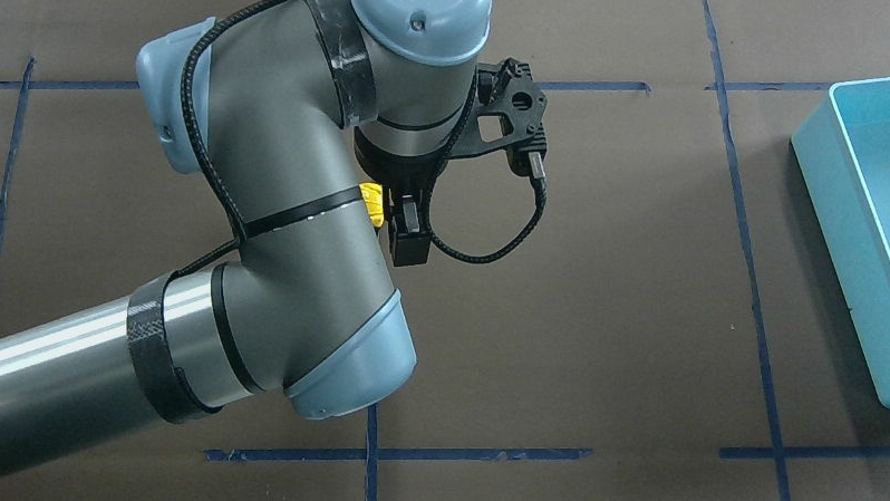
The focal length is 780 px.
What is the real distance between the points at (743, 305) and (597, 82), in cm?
28.9
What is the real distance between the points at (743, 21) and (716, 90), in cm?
10.6
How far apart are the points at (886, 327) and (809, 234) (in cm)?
12.2
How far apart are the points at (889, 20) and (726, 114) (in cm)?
24.7
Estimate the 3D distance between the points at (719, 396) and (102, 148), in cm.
70.2
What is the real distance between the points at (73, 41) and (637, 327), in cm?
70.9
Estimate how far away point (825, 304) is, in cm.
81.5
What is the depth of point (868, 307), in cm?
77.3
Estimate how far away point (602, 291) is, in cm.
81.7
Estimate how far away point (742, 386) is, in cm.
78.5
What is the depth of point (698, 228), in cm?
84.4
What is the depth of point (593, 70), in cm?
90.4
